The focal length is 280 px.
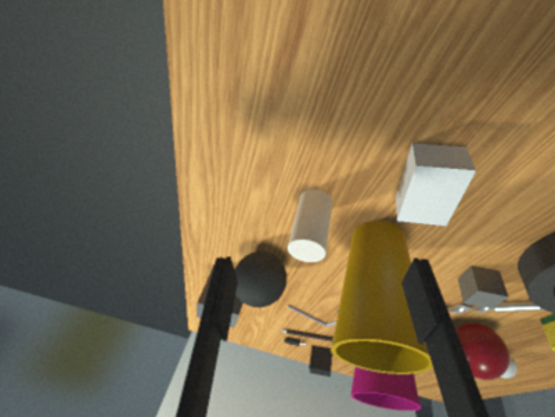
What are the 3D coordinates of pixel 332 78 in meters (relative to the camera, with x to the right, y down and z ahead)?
(0.032, -0.074, 0.157)

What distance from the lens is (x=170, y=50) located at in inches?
6.66

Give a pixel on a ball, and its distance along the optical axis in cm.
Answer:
[260,279], 27.1 cm

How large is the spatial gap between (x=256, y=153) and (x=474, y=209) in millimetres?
168

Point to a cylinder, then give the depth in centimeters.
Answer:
(310, 226), 19.9 centimeters

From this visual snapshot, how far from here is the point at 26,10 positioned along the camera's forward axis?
1.149 metres

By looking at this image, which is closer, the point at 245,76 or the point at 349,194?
the point at 245,76

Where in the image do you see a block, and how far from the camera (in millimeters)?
(433,183), 166 millimeters

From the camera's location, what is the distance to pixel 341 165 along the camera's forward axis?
20.1 centimetres

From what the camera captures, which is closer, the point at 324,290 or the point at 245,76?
the point at 245,76

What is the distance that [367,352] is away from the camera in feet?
0.702

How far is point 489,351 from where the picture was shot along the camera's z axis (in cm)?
28.6

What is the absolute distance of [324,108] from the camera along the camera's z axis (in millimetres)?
172

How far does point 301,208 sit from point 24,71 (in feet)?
5.829

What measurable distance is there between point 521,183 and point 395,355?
14.9cm

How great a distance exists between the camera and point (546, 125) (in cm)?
14.7

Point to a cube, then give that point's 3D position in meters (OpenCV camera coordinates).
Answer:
(482, 287), at (0.178, 0.068, 0.235)

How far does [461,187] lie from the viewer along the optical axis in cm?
16.3

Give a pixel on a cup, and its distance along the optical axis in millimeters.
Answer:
(378, 305), 179 millimeters

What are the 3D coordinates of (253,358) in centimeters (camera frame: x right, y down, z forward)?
(-5.4, 37.5, 72.7)

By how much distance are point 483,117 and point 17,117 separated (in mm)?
2160
